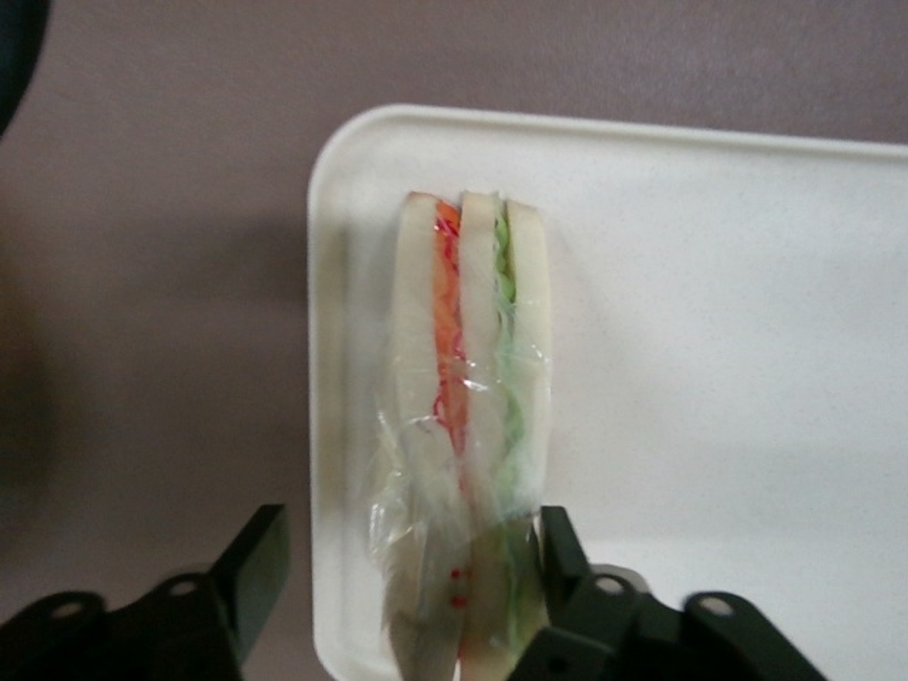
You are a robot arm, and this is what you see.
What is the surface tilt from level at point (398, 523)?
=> approximately 46°
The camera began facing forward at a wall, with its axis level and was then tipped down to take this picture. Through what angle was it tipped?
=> approximately 72°
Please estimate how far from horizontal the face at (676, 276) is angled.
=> approximately 1°
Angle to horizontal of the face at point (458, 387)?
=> approximately 35°
